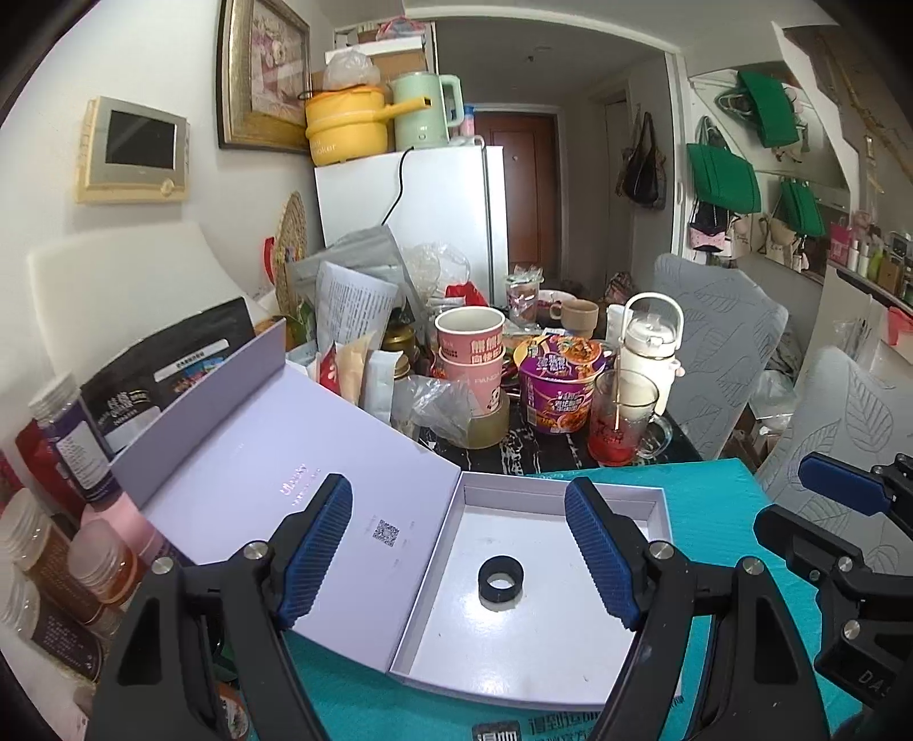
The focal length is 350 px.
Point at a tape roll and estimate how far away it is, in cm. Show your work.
Position in the image: (485, 425)
Edges: (466, 448), (510, 406)
Size in pixels = sqrt((510 - 466)**2 + (448 - 406)**2) = 61 px
True size ~ 8.6 cm
Distance from the camera = focal length * true size / size in pixels = 350 * 8.6 / 61 = 49.3 cm
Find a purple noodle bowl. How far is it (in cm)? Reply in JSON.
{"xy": [560, 382], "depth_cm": 43.7}
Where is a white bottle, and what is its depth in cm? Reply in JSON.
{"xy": [651, 341], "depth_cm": 41.9}
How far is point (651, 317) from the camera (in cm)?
44.4
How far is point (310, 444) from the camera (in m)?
0.297
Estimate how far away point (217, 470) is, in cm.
23.3
